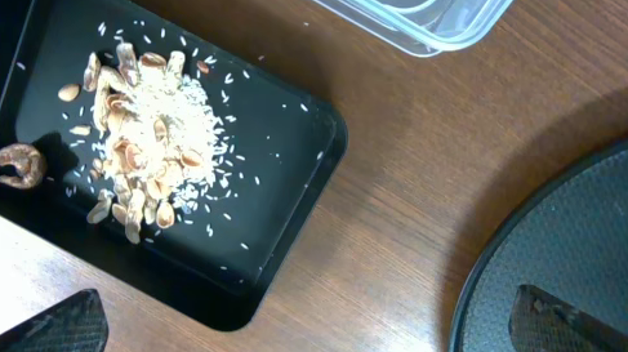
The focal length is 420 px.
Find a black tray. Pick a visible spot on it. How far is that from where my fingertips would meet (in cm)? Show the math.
Where the fingertips would meet: pixel (308, 311), depth ≈ 9.5 cm
Black tray: pixel (40, 8), depth ≈ 30.8 cm
Forward = object depth - fingertip depth = 30.8 - 9.5 = 21.3 cm
Right of the fingertips ≈ -20.1 cm
Down from the fingertips ≈ -14.9 cm
Total distance = √(forward² + right² + down²) = √(21.3² + (-20.1)² + (-14.9)²) = 32.9 cm
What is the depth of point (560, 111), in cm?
29.1
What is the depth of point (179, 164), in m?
0.318
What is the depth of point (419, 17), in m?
0.283
